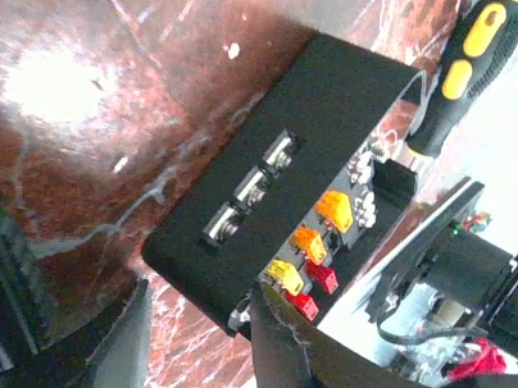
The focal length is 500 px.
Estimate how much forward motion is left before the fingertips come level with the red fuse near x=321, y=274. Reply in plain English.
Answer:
I'd say 0.5 inches.
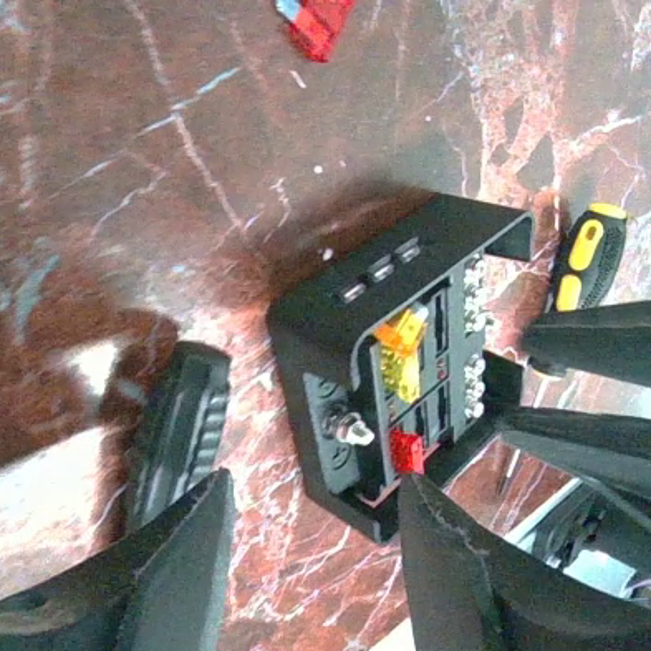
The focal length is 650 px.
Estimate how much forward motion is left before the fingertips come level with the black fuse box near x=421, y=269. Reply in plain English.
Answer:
I'd say 2.4 inches.
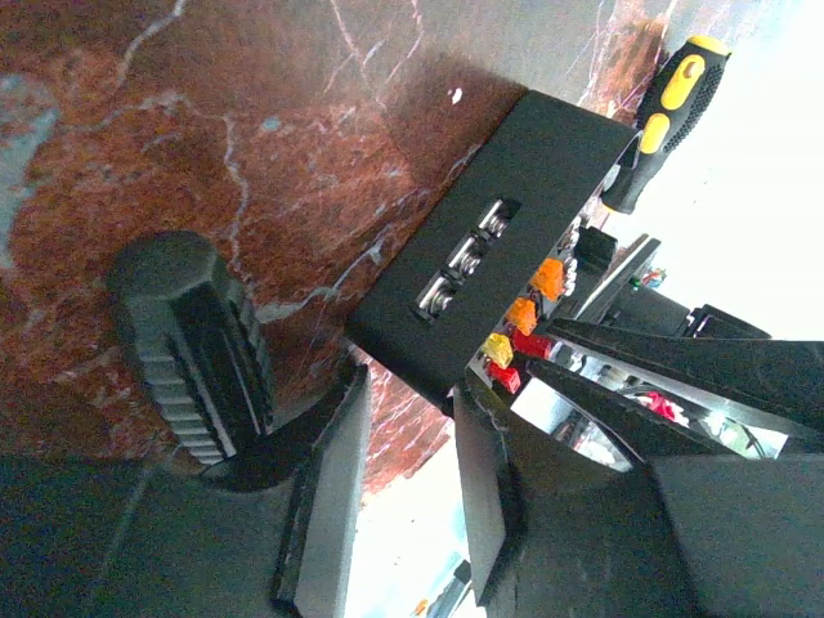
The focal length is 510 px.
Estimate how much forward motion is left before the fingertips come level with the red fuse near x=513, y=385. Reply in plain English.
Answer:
I'd say 0.2 inches.
